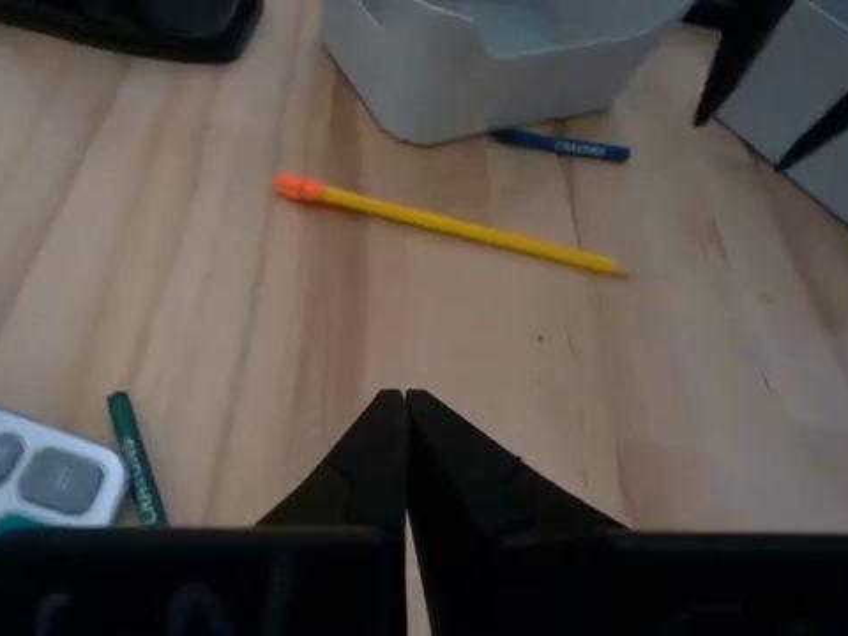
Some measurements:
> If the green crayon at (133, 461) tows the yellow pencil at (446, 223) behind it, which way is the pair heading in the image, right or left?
Left.
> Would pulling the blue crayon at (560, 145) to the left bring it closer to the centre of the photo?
Yes.
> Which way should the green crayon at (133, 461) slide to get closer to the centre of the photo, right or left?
Right.
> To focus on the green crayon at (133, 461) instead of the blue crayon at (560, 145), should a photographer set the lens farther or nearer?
Nearer.
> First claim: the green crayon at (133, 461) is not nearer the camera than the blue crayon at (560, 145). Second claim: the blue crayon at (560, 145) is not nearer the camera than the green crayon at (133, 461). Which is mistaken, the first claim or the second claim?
The first claim.
